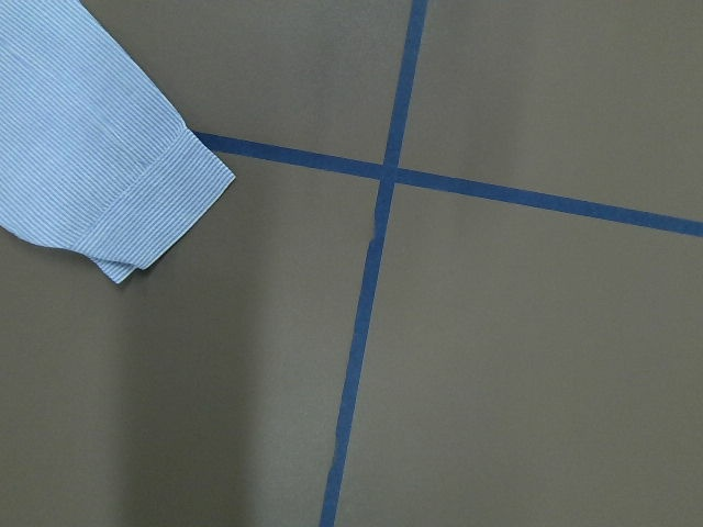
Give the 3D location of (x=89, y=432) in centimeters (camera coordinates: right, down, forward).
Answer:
(-17.4, 11.2, 33.4)

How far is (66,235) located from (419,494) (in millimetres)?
287

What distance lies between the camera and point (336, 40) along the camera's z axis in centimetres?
32.4

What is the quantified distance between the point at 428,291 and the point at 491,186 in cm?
8.1

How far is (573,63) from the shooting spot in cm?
33.3

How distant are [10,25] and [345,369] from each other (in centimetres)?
30.4

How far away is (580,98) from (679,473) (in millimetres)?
271

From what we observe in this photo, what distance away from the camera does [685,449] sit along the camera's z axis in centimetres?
35.5

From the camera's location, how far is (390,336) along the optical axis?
0.340 m

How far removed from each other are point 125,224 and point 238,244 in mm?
70

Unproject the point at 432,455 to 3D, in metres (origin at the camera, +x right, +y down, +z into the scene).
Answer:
(0.054, 0.132, 0.347)

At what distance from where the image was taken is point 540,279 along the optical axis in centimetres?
34.2

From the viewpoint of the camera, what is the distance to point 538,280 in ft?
1.122

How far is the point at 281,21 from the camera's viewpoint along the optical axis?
322 millimetres

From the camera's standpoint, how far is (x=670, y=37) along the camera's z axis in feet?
1.097

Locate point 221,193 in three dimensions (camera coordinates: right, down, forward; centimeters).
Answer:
(-8.5, -4.4, 32.8)

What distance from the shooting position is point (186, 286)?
0.331 meters

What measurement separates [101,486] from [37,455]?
4.6 cm
